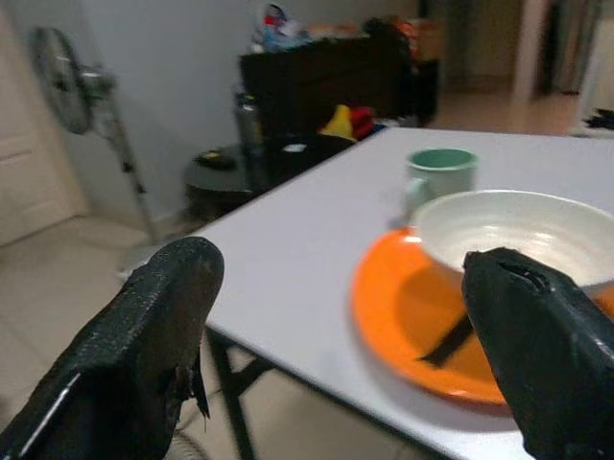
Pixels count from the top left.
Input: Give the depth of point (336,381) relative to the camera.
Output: The camera is 30.8 cm from point (336,381).
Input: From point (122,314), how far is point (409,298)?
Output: I'd say 33.9 cm.
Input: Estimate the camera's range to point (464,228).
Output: The depth is 38.1 cm.
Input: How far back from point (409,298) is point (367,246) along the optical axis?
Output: Close to 9.7 cm.
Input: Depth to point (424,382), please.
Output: Depth: 28.0 cm.
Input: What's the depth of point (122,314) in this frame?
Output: That's 6.5 cm.
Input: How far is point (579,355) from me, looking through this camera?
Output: 6.3 cm or so.
